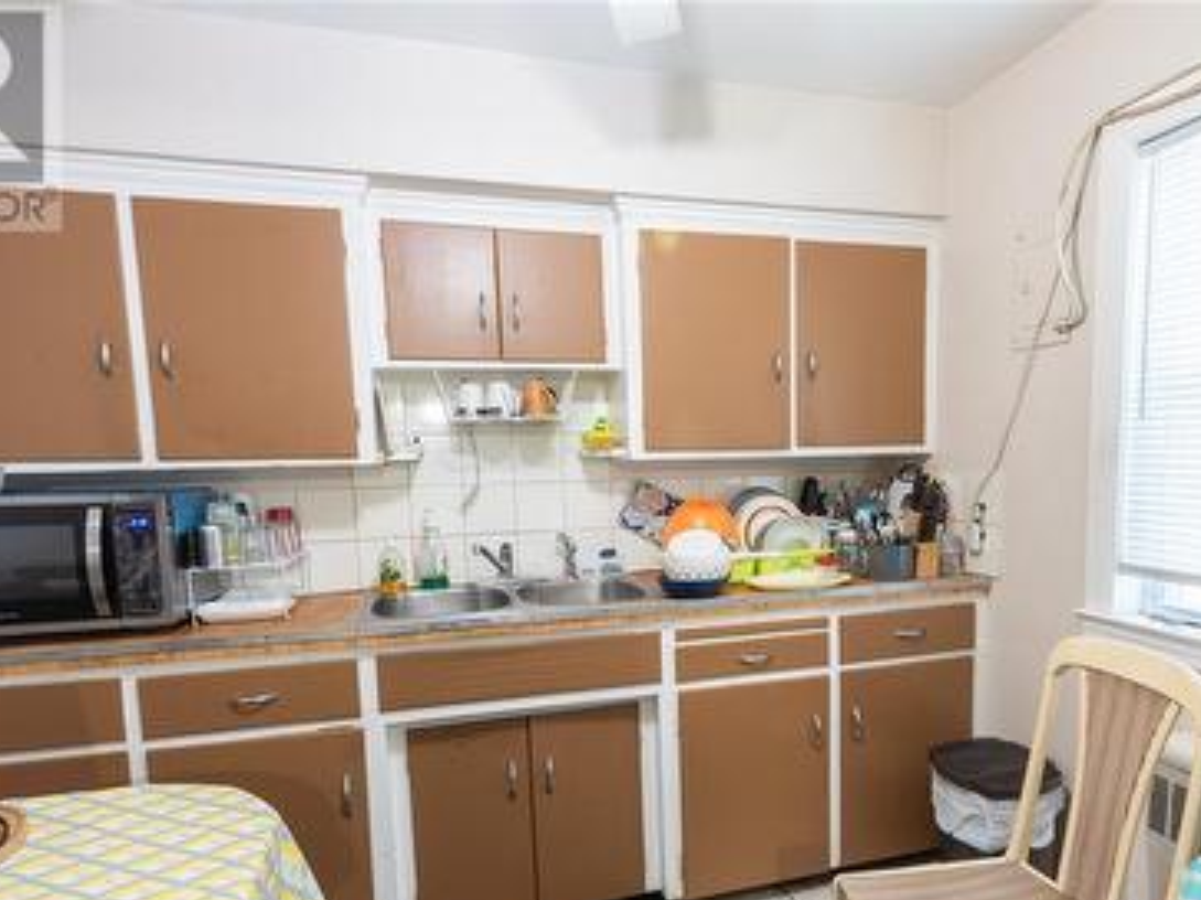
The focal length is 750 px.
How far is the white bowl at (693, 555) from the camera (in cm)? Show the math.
Opposite edges: (660, 556), (734, 556)
True span: about 21.6 cm
Span in the image = 734 - 660 = 74 px
Depth = focal length * true span / span in the image = 750 * 21.6 / 74 = 218.9 cm
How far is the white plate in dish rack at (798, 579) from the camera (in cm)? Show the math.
Opposite edges: (747, 584), (850, 575)
True span: about 32.8 cm
Span in the image = sqrt((850 - 747)^2 + (584 - 575)^2) = 103 px
Depth = focal length * true span / span in the image = 750 * 32.8 / 103 = 238.8 cm
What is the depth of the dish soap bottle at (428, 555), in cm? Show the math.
Opposite edges: (426, 513), (434, 588)
True span: about 24.3 cm
Span in the image = sqrt((434 - 426)^2 + (588 - 513)^2) = 75 px
Depth = focal length * true span / span in the image = 750 * 24.3 / 75 = 243.0 cm
